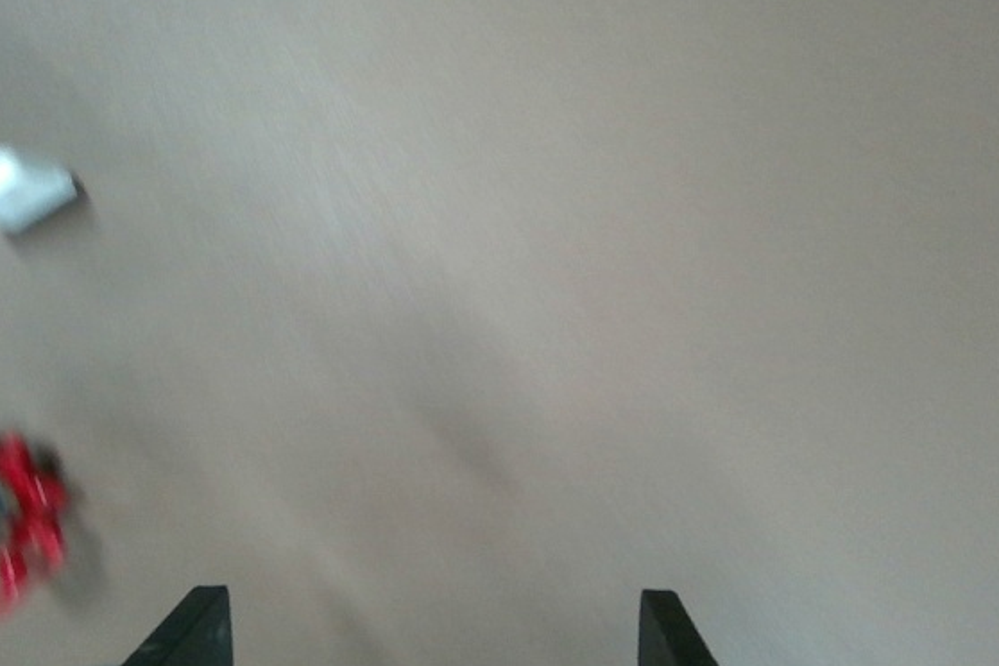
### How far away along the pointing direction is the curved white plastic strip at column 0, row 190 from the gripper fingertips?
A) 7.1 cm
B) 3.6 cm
B

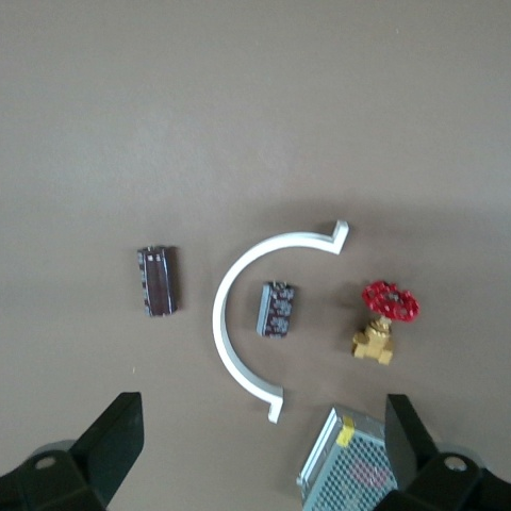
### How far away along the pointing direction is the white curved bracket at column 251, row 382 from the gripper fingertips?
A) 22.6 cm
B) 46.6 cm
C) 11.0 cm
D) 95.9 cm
A

